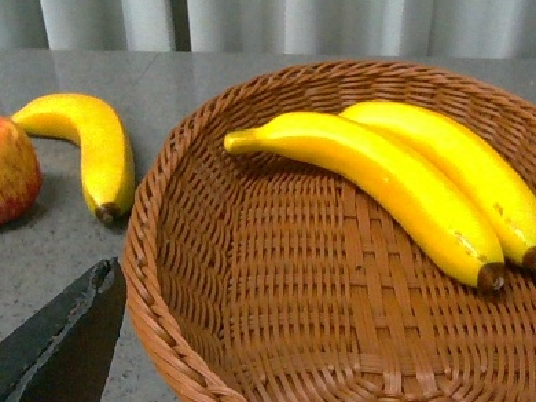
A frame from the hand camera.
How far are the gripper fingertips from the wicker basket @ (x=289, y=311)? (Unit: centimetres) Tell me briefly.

My estimate: 19.2 cm.

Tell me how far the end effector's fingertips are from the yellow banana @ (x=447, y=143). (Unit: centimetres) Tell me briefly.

About 27.9 cm straight-line.

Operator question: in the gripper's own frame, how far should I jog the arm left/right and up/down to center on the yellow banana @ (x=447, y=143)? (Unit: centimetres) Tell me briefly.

You'd move 9.8 cm right and 10.9 cm down.

